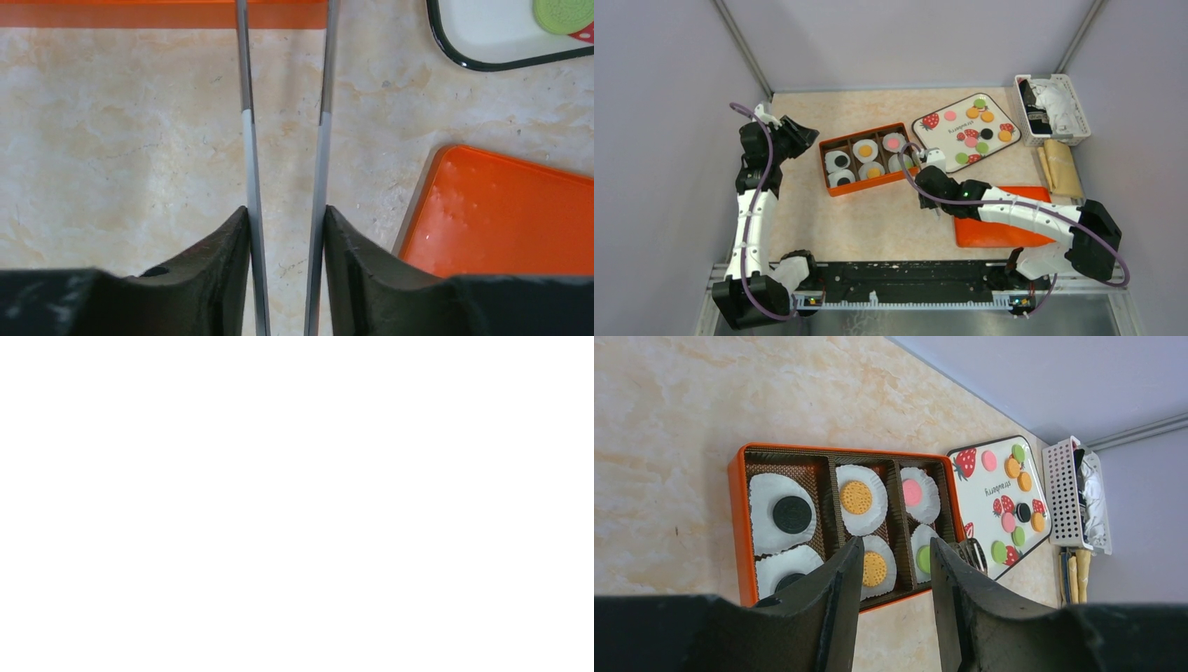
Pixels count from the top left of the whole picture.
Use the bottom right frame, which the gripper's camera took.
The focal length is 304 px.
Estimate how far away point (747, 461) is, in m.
0.340
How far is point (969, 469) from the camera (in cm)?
61.5
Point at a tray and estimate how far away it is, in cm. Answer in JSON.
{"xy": [986, 487], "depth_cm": 64.3}
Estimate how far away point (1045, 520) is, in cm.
76.8
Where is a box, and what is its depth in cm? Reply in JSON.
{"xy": [738, 518], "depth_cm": 31.3}
